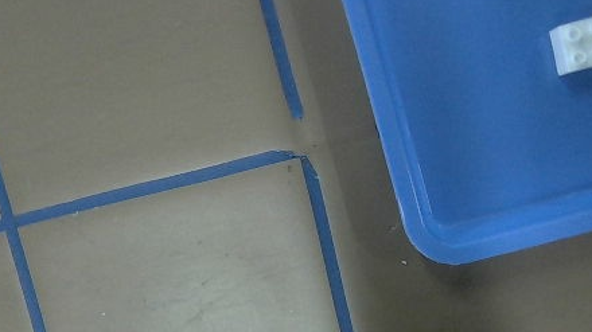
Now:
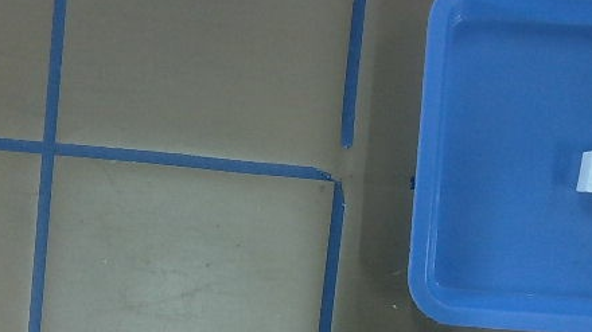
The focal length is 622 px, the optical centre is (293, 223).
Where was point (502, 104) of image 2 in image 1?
[443, 16]
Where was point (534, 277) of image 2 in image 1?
[538, 184]
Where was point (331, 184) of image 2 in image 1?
[297, 161]
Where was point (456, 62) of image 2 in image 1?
out of view
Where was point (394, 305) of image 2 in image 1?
[403, 261]
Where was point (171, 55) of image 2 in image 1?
[93, 88]
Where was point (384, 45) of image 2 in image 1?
[300, 0]
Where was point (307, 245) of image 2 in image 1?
[293, 230]
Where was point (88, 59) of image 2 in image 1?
[14, 121]
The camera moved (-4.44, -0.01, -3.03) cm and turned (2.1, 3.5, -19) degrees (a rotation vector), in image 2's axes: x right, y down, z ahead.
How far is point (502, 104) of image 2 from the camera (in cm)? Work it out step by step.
In image 1: (443, 16)
Lens distortion: small
With the camera's turn undone = (443, 16) rotated by (-2.1, -3.5, 19) degrees = (456, 96)
Disparity in x = 456 - 502 = -46 px
Pixels from centre = 456 - 293 = 163 px
Depth = (focal length * move right - pixels from centre * move ahead) / disparity = (622 * (-4.44) - 163 * (-3.03)) / (-46) = (-2761.68 - (-493.89)) / (-46) = -2267.79 / (-46) = 49.3 cm
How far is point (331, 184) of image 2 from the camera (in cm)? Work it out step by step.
In image 1: (297, 161)
Lens distortion: small
With the camera's turn undone = (297, 161) rotated by (-2.1, -3.5, 19) degrees = (276, 182)
Disparity in x = 276 - 331 = -55 px
Pixels from centre = 276 - 293 = -17 px
Depth = (focal length * move right - pixels from centre * move ahead) / disparity = (622 * (-4.44) - (-17) * (-3.03)) / (-55) = (-2761.68 - 51.51) / (-55) = -2813.19 / (-55) = 51.1 cm
